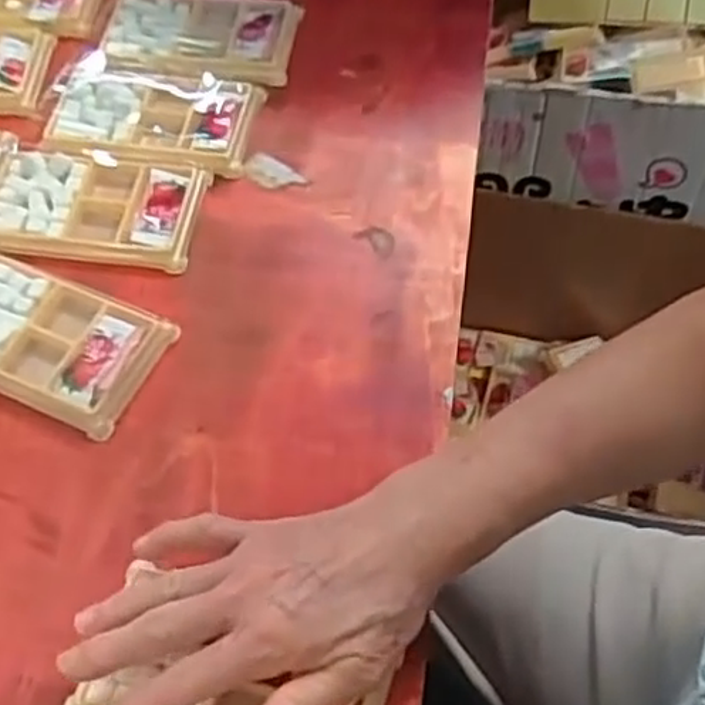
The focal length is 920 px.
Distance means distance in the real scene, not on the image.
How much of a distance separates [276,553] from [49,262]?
9.99 inches

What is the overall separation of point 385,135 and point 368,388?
0.193 metres

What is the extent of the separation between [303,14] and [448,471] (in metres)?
0.399

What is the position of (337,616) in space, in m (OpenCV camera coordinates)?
(-0.007, 0.111, 0.377)

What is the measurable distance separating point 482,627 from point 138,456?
10.05 inches

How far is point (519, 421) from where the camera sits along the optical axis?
42.7 cm

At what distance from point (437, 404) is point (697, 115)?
1.448 feet

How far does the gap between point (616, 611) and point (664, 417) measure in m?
0.190

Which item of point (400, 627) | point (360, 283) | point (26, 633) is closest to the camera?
point (400, 627)

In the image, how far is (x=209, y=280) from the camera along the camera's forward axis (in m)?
0.543

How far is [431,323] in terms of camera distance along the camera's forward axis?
0.527 m

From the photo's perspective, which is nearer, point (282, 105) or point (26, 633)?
point (26, 633)

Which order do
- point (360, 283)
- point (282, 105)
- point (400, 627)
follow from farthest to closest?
point (282, 105), point (360, 283), point (400, 627)

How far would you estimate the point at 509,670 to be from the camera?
0.581 meters

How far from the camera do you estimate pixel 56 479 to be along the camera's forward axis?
1.556 feet

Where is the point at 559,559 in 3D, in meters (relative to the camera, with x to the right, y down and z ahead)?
(0.128, 0.130, 0.567)

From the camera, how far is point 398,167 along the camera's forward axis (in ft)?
1.951

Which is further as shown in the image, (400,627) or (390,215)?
(390,215)

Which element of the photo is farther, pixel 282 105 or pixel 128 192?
pixel 282 105

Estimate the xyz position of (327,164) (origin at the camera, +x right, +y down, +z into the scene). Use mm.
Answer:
(-17, -120, 598)

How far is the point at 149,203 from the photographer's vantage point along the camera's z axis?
0.564 metres

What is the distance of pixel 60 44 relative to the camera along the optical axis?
0.662 m

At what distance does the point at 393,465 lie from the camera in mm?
471
